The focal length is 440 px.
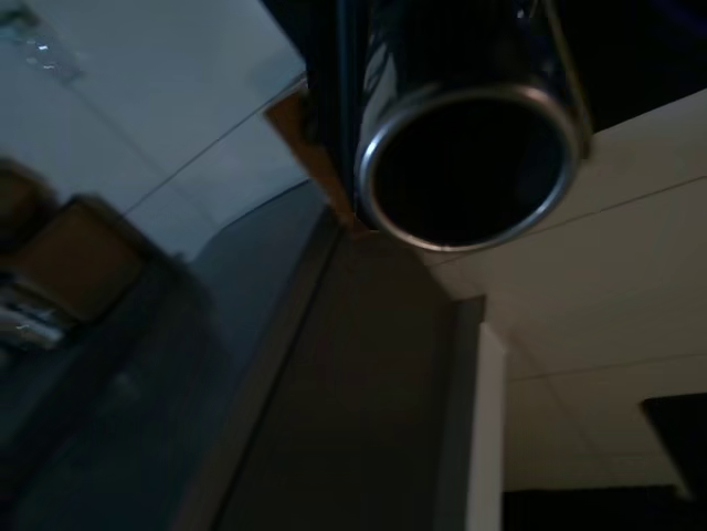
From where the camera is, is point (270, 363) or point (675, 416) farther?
point (675, 416)

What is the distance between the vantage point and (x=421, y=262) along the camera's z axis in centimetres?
108.1

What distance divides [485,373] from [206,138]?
2.765 ft

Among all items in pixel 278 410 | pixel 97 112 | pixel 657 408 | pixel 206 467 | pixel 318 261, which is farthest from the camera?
pixel 657 408

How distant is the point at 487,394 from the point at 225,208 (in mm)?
795

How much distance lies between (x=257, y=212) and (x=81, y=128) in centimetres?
48.3

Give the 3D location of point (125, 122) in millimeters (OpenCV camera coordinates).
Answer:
(-534, -362, 1024)

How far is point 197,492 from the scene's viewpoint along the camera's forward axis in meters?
0.498

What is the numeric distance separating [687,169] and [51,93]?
1356 mm

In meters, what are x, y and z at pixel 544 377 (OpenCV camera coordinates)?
(0.575, 0.305, 1.305)

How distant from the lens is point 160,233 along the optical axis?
128.5 cm

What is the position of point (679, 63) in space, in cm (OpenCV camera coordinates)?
(50.1, -32.4, 66.2)

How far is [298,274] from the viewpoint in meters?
0.724

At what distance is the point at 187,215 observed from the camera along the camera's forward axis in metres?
1.200

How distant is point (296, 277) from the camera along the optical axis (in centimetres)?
71.8

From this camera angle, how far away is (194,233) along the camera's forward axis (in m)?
1.249

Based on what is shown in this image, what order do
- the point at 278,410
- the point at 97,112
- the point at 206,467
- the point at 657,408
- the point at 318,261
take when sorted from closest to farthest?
1. the point at 206,467
2. the point at 278,410
3. the point at 318,261
4. the point at 97,112
5. the point at 657,408

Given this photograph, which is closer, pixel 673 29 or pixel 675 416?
pixel 673 29

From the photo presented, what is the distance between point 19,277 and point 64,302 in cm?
11.6

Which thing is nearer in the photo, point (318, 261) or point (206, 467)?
point (206, 467)

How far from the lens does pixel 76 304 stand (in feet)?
3.800

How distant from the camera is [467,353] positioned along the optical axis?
1.039 meters

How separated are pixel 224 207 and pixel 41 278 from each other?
1.627 ft
